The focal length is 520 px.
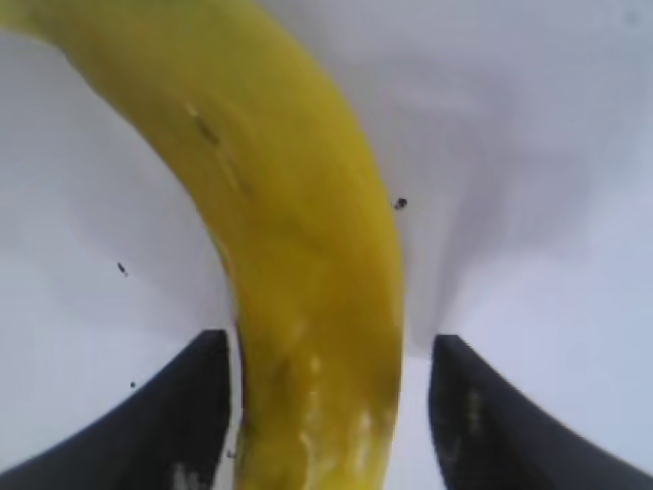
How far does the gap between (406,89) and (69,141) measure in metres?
0.080

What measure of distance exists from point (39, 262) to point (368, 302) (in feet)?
0.275

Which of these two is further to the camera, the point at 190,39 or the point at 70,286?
the point at 70,286

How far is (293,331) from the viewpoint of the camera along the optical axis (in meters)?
0.105

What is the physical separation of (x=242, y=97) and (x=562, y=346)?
104mm

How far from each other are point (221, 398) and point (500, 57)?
9.9 cm

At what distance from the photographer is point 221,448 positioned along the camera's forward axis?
0.115m

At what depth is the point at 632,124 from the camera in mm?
126

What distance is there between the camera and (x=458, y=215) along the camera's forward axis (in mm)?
131

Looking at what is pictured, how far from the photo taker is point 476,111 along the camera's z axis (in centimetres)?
12.5

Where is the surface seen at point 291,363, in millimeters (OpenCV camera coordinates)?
(-8, 26, 106)

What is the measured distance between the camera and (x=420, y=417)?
14.4 centimetres

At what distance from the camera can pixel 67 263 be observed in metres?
0.132

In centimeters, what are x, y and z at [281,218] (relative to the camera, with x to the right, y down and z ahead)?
(-0.9, -0.3, 10.1)

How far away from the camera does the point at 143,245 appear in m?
0.131

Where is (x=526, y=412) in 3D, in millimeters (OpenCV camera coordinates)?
(32, 29, 86)

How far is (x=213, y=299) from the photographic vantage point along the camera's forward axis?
5.31 inches

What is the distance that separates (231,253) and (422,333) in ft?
0.197

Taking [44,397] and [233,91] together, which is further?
[44,397]

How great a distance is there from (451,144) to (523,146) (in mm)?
17

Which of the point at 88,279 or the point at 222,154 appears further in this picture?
the point at 88,279
